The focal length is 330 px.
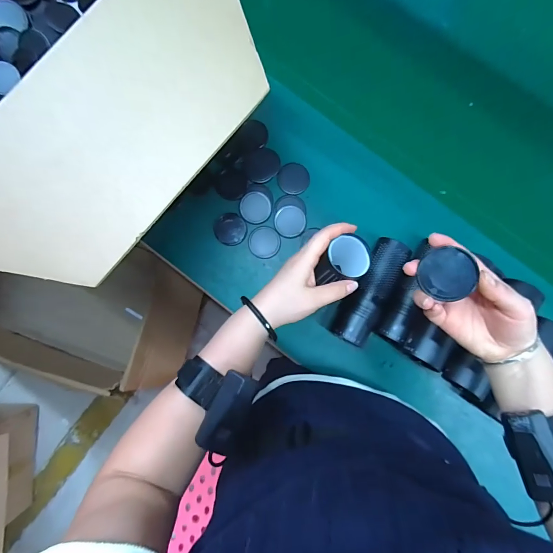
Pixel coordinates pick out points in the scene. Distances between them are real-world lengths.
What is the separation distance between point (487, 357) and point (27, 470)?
1479 millimetres

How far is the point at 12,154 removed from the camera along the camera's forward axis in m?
0.322

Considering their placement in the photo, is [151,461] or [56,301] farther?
[56,301]

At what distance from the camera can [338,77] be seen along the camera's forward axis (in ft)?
1.982

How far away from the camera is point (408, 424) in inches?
15.41

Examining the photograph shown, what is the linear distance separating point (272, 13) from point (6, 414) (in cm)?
133.7

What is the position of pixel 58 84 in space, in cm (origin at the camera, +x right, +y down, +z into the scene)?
(-21.6, -19.1, 33.1)

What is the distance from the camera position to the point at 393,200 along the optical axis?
55.0cm

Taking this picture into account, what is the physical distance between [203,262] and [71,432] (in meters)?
1.092

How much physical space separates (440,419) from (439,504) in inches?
14.59

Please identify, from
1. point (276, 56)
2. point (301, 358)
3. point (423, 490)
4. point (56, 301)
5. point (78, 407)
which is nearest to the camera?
point (423, 490)

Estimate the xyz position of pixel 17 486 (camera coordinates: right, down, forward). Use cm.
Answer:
(-86.3, 69.9, 111.2)

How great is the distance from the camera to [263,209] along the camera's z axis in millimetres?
543

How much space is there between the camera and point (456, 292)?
0.304 metres

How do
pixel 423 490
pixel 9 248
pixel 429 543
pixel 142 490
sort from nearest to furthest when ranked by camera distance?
1. pixel 429 543
2. pixel 423 490
3. pixel 142 490
4. pixel 9 248

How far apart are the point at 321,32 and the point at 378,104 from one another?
160mm

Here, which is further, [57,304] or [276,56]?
[57,304]

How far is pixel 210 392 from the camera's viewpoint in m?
0.319

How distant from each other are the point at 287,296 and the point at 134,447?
198 mm

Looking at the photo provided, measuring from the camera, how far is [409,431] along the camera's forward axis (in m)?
0.366

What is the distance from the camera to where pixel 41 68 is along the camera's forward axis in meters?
0.331

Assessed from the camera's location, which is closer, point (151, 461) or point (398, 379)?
point (151, 461)

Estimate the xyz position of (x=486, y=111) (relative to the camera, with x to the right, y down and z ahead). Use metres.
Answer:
(0.352, -0.277, 0.560)
